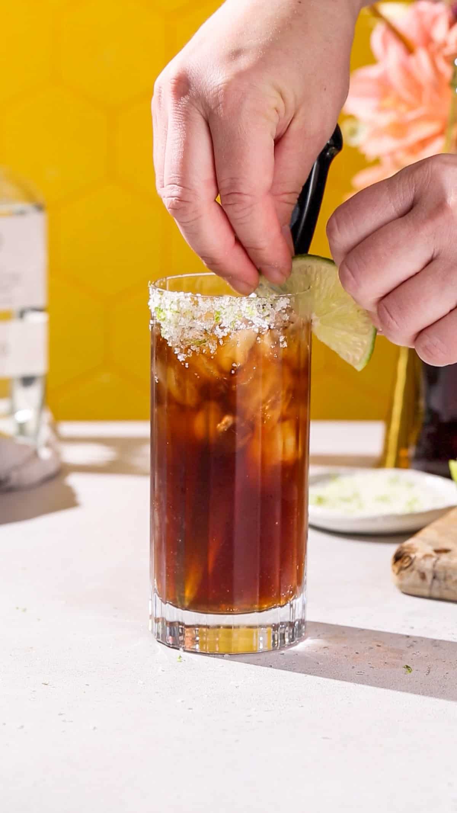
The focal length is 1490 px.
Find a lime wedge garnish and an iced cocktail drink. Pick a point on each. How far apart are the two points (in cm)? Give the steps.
Lime wedge garnish: at (331, 309), depth ≈ 59.7 cm
Iced cocktail drink: at (228, 466), depth ≈ 56.8 cm
Difference across the image ≈ 7.4 cm
Depth difference = 59.7 - 56.8 = 2.9 cm
Total distance = √(difference across the image² + depth difference²) = √(7.4² + 2.9²) = 7.9 cm
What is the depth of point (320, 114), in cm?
57.8
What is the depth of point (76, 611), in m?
0.614
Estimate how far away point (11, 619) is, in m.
0.604
